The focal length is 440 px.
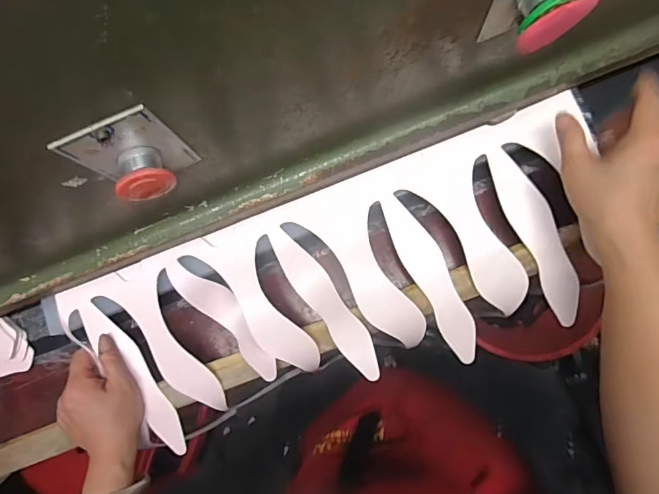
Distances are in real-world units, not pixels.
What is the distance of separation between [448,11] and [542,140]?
0.210 meters

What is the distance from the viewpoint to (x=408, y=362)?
121.8cm

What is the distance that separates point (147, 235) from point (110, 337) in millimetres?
118

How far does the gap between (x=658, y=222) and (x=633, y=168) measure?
47mm

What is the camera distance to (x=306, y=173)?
1.343 ft

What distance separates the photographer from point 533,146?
0.430 m

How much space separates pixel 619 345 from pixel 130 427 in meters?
0.433

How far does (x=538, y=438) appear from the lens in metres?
1.186

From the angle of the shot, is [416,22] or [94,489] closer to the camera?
[416,22]

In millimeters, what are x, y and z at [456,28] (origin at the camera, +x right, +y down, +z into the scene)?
(79, -139, 285)

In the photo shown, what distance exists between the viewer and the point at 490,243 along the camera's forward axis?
0.434m

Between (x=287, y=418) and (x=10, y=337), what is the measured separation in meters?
0.928

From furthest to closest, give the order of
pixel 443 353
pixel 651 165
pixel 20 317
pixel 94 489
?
pixel 443 353 → pixel 20 317 → pixel 94 489 → pixel 651 165

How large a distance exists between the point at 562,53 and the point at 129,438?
1.737ft

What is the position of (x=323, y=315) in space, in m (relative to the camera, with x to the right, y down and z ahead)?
(-0.007, 0.069, 0.441)

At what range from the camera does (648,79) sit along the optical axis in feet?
1.231

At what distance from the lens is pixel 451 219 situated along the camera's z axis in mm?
440

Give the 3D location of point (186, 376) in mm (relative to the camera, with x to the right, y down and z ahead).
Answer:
(-147, 133, 439)

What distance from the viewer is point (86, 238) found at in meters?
0.454

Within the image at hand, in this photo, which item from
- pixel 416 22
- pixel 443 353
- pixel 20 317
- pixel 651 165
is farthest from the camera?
pixel 443 353

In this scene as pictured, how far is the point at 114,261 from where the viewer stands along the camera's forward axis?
0.420 meters

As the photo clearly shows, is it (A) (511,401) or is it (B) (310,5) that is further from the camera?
(A) (511,401)
